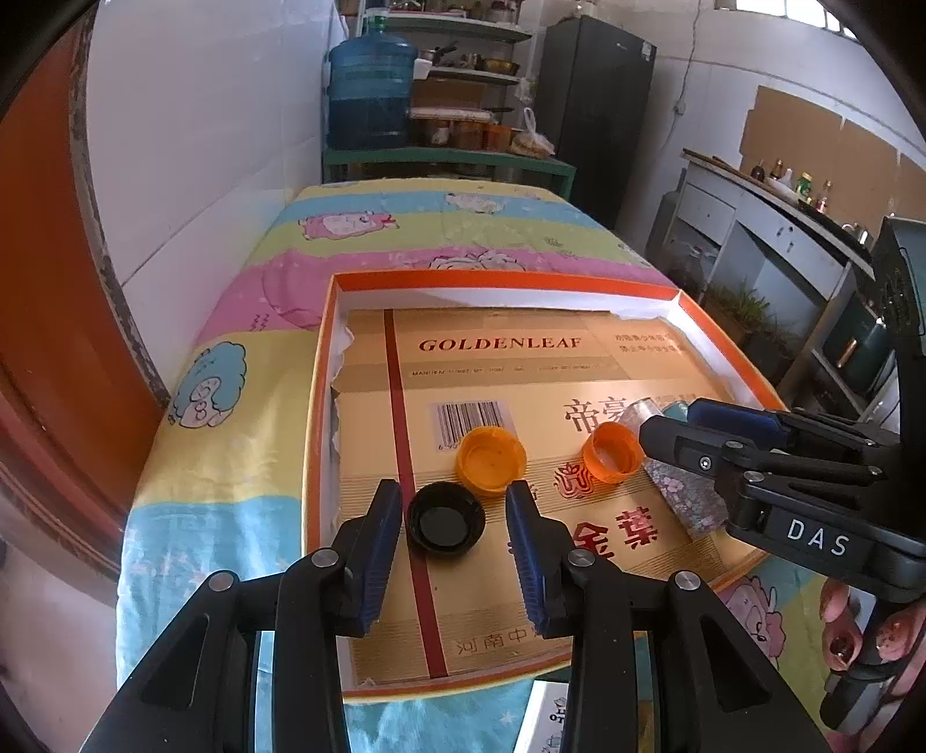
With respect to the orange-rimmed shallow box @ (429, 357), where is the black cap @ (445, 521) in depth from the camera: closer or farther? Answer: closer
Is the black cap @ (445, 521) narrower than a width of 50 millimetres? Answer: yes
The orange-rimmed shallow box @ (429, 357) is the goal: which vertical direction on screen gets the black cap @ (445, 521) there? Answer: up
